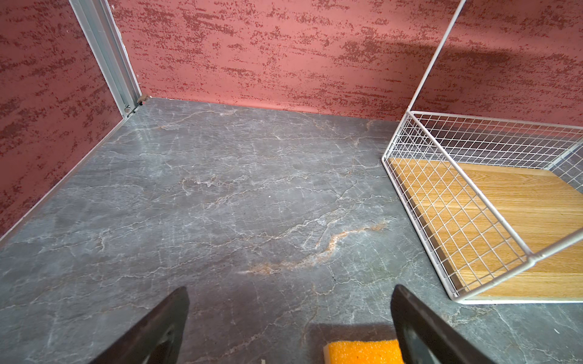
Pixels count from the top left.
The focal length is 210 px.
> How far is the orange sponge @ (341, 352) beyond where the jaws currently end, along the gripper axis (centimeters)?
Approx. 1.5 cm
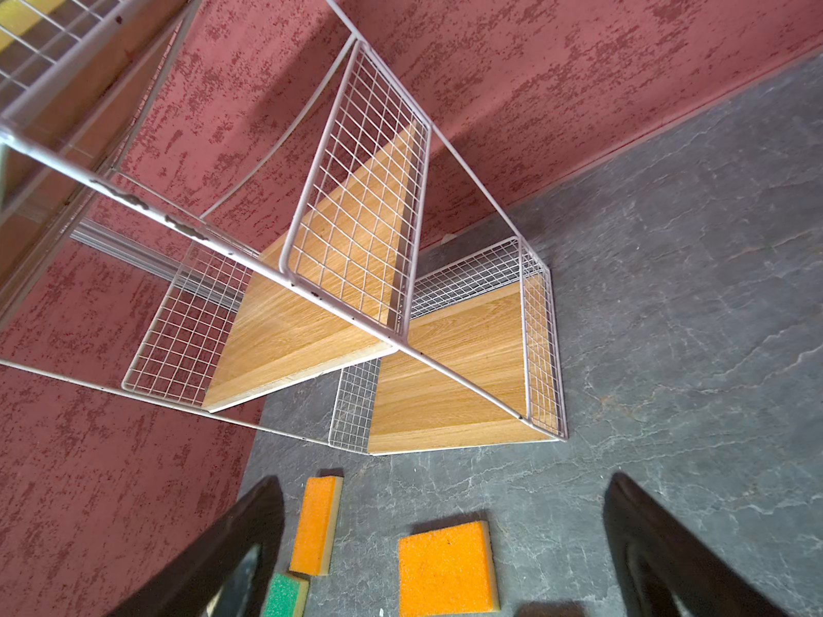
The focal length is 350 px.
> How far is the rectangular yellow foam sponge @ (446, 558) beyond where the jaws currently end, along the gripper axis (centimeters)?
Approx. 14.9 cm
